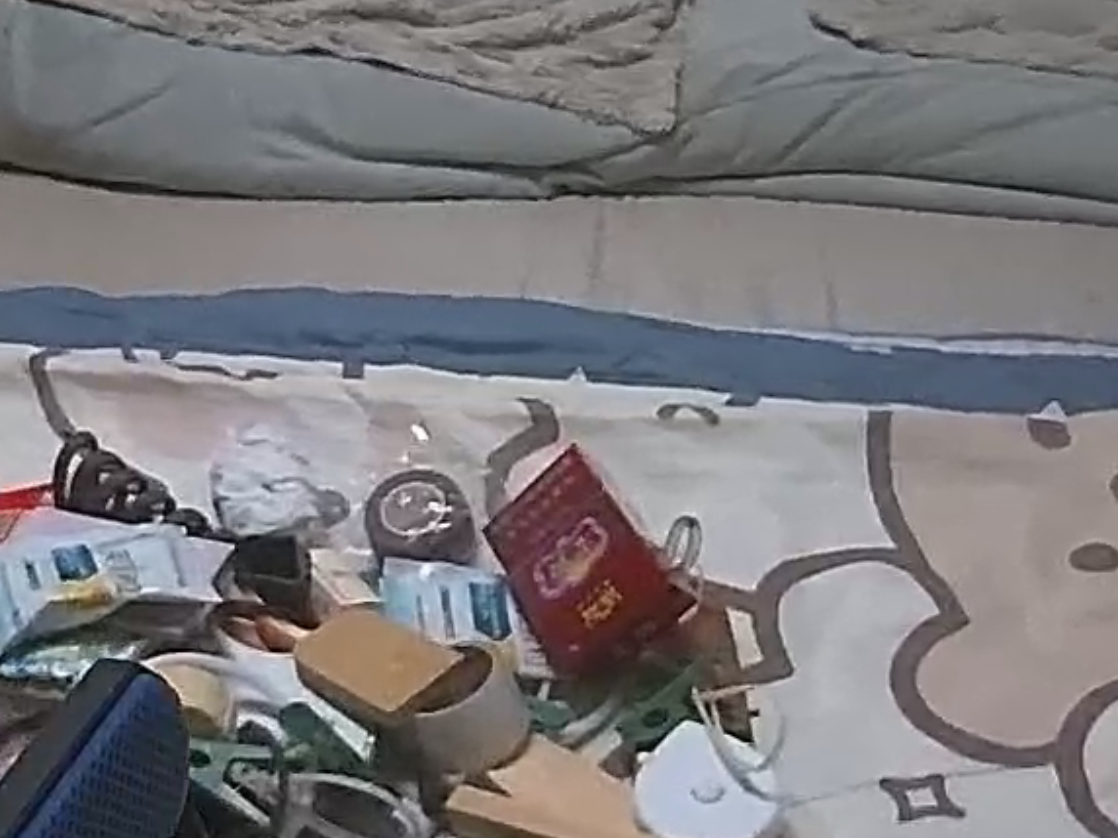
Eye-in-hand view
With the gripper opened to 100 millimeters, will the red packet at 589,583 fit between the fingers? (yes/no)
yes

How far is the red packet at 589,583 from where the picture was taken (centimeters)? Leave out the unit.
45.3

